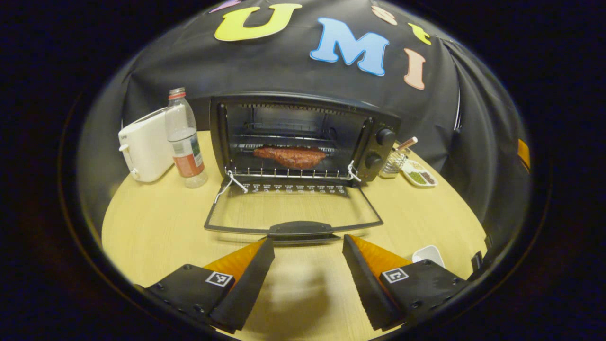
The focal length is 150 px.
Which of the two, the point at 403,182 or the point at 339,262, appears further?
the point at 403,182

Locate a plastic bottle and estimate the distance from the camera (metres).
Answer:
[184,137], 0.208 metres

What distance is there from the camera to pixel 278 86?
47.8cm

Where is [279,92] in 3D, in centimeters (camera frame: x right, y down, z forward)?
(-3.8, -14.4, 20.2)

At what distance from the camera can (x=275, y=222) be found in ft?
0.783

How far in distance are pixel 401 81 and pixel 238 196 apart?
864 millimetres

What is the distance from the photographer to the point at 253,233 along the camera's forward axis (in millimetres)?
190

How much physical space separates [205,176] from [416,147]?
972mm

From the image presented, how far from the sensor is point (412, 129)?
676 mm

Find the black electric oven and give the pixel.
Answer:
(303, 137)

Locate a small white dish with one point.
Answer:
[428, 255]

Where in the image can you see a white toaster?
[144, 144]

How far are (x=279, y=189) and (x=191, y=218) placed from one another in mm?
191

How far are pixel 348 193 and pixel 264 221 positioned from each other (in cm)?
18.7

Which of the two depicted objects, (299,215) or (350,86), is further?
(350,86)

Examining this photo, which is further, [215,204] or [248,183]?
[248,183]

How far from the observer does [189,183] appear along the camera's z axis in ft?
0.873

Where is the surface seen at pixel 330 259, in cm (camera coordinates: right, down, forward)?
(4.1, 14.7, 19.5)

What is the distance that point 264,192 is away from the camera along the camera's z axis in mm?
295

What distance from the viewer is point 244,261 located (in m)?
0.095

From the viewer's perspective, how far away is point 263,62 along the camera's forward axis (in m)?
0.397
